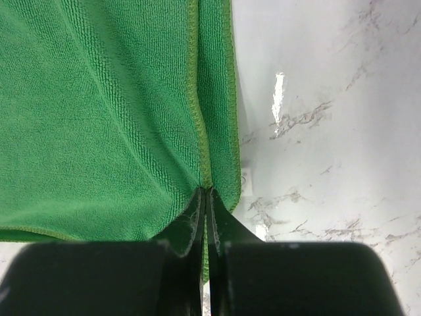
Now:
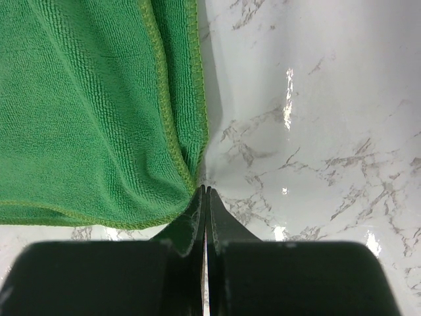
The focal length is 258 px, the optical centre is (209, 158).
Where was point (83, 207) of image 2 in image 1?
hidden
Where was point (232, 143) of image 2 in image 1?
[257, 212]
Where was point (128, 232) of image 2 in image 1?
hidden
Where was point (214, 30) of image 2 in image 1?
[255, 138]
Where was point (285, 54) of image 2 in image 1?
[305, 159]
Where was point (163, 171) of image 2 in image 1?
hidden
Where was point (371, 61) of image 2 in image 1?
[365, 171]
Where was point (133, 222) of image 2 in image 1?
hidden
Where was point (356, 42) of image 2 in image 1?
[356, 158]
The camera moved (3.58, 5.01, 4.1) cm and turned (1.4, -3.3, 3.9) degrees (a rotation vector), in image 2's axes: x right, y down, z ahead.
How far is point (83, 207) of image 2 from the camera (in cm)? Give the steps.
In image 1: hidden, so can't triangulate
Depth ≈ 17.0 cm
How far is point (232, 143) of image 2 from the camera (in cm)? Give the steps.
In image 1: (257, 212)
Lens distortion: small
Without the rotation = (257, 212) rotated by (-1.4, 3.3, -3.9) degrees = (277, 215)
Parallax in y = 215 - 143 = 72 px
Pixels from centre = 215 - 158 = 57 px
Depth = (focal length · move down - pixels from centre · move ahead) / parallax = (258 · 5.01 - 57 · 4.1) / 72 = (1292.58 - 233.7) / 72 = 1058.88 / 72 = 14.7 cm
